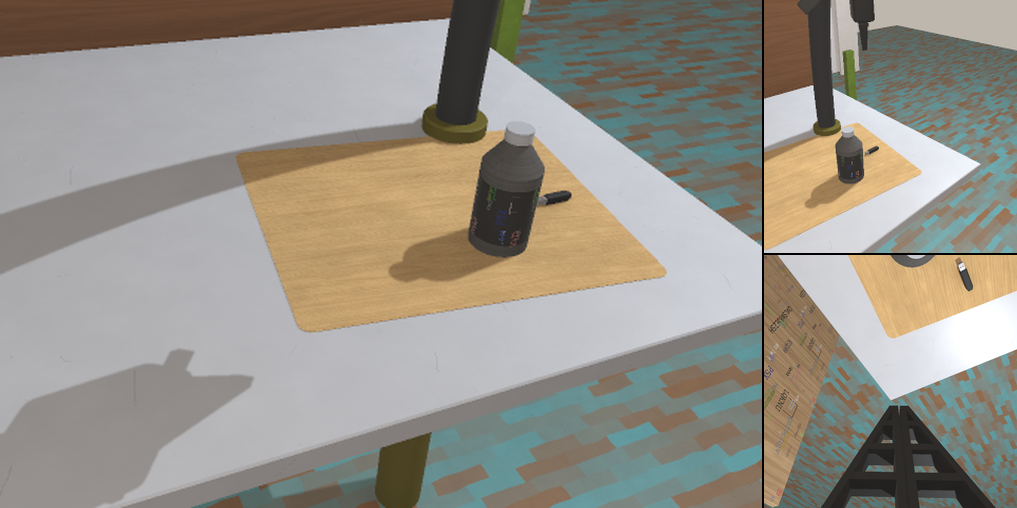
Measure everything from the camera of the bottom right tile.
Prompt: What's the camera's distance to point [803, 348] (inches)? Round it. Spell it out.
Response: thirty-four inches

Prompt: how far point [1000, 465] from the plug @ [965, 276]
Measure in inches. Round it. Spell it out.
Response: eighty-seven inches

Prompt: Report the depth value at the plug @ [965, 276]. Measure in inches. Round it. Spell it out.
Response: fifteen inches

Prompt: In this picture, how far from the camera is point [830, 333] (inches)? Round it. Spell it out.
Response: forty-four inches

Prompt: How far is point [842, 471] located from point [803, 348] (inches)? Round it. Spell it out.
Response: seventy inches

